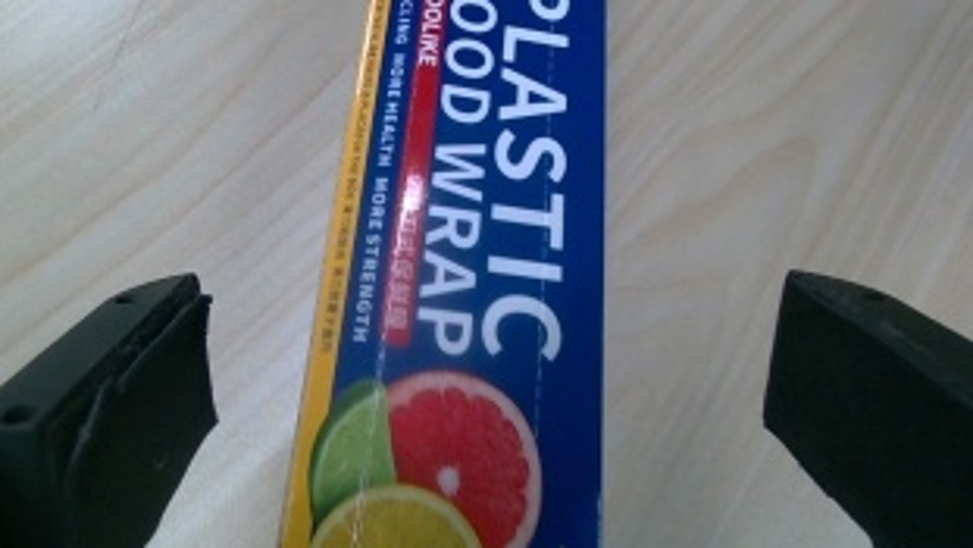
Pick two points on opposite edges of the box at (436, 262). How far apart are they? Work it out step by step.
Real span ≈ 5.1 cm
Edges: (326, 261), (601, 265)
Span in pixels = sqrt((601 - 326)^2 + (265 - 261)^2) = 275 px
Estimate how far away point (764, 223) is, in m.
0.194
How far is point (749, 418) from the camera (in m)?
0.173
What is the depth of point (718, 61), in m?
0.212
